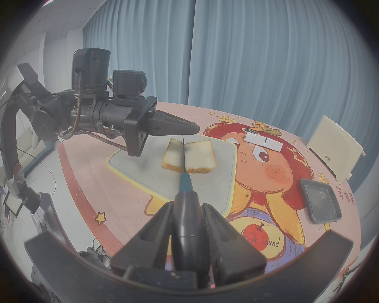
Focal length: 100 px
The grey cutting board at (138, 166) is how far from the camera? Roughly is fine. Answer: around 18 centimetres
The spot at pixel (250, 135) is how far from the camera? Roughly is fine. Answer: around 27 centimetres
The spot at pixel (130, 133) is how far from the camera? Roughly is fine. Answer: around 10 centimetres
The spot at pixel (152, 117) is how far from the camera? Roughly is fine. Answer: around 13 centimetres
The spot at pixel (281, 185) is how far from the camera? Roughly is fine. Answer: around 16 centimetres
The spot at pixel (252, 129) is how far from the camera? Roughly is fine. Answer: around 35 centimetres
